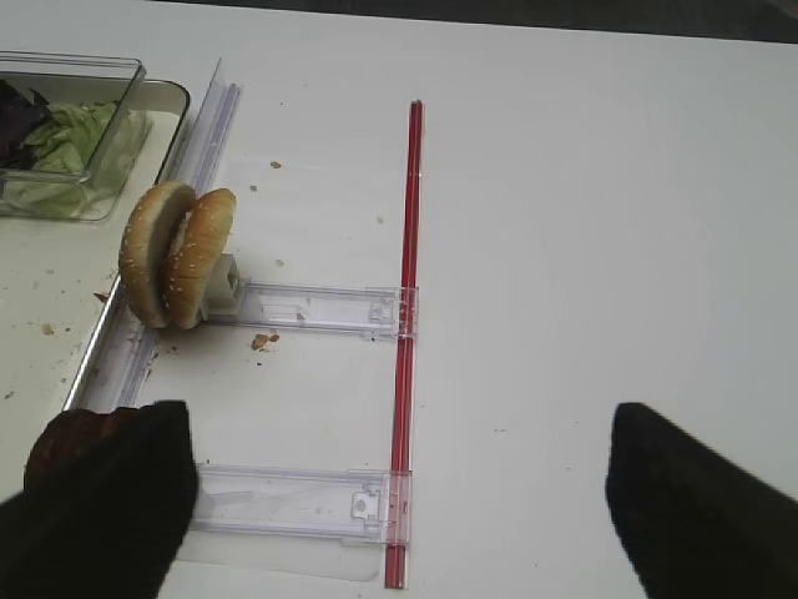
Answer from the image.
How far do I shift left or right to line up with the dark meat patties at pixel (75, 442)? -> The arm's lateral step to align the jaws with the dark meat patties at pixel (75, 442) is 15.1 cm to the left.
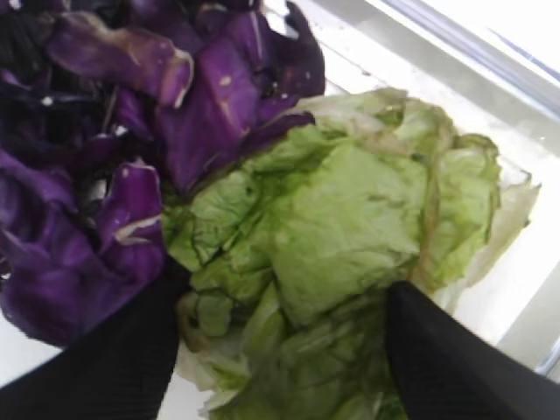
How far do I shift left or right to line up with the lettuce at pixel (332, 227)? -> The arm's lateral step to align the jaws with the lettuce at pixel (332, 227) is 1.2 cm to the right.
